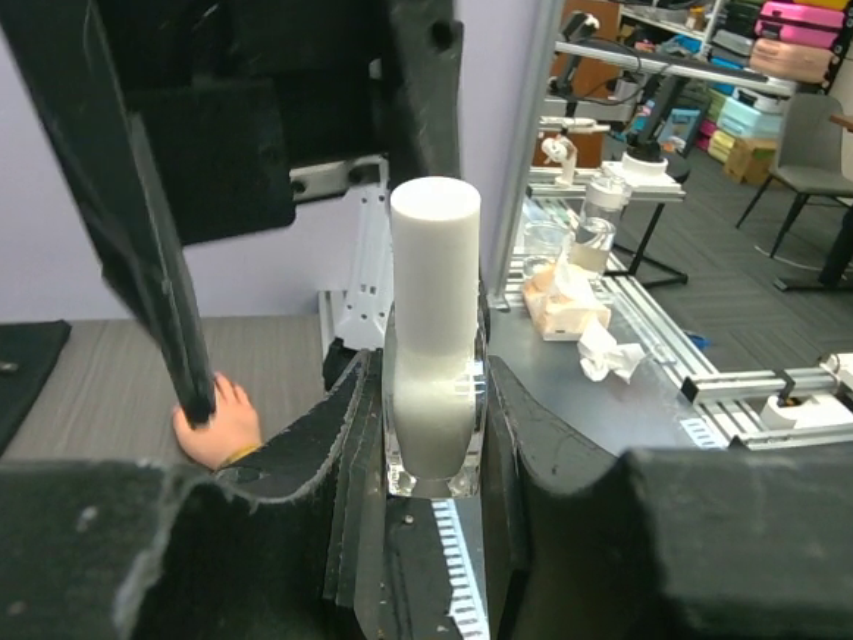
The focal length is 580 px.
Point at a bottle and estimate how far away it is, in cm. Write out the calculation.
Location: (608, 193)
Endpoints: (580, 218), (615, 229)
Size in pixels = √((615 − 580)² + (229 − 218)²) = 37 px
Actual size ≈ 6.3 cm
Distance from the camera = focal length × actual size ÷ size in pixels = 580 × 6.3 ÷ 37 = 98.8 cm
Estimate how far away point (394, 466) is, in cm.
12.3
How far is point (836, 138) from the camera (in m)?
3.15
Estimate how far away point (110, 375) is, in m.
0.72
